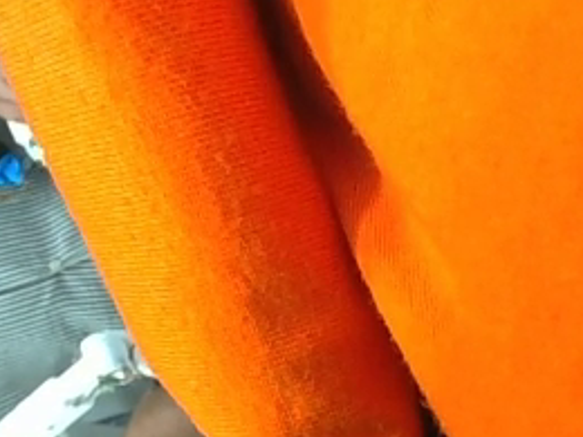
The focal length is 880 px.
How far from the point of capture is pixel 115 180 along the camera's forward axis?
95 mm

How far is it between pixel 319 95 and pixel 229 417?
0.122 ft

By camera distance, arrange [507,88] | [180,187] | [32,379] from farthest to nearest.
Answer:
[32,379] > [180,187] > [507,88]

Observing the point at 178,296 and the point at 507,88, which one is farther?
the point at 178,296

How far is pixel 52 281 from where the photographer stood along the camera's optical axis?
1156 millimetres

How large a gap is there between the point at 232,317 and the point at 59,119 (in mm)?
27

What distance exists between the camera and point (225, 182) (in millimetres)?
94

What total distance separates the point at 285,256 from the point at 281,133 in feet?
0.04

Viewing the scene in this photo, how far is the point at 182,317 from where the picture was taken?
0.10 metres

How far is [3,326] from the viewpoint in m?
1.14

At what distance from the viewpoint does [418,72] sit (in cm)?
7.9

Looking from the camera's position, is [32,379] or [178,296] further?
[32,379]

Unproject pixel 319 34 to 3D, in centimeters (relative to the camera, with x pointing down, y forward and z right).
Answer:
(-1.8, 9.0, 0.3)

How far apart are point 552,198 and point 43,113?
5.5 cm

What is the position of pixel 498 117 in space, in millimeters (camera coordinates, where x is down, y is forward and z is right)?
(-8, 73, 17)

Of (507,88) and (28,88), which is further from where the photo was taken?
(28,88)

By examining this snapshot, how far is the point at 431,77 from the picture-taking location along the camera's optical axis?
7.8cm

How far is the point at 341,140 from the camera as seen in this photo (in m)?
0.10

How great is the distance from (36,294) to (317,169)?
3.606ft

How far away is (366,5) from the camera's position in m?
0.08

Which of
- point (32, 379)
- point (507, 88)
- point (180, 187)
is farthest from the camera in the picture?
point (32, 379)

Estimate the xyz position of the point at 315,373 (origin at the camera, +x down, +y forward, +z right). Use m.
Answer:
(0.017, 0.096, 0.003)
